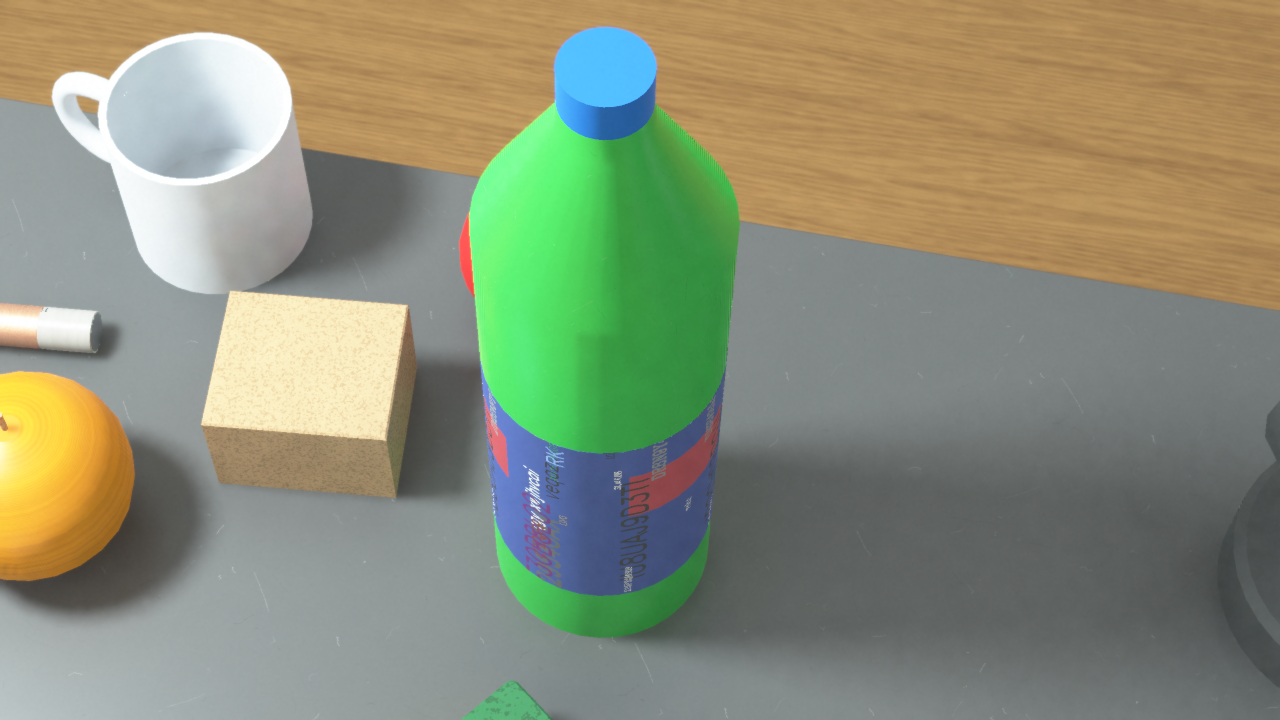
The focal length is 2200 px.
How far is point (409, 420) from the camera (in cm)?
94.0
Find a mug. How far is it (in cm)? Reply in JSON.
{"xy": [198, 134], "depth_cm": 99.5}
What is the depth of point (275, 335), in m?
0.901
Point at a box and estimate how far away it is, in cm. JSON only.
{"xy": [311, 394], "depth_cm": 88.7}
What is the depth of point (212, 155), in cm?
100.6
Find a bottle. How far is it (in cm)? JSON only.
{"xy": [603, 344], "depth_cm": 69.5}
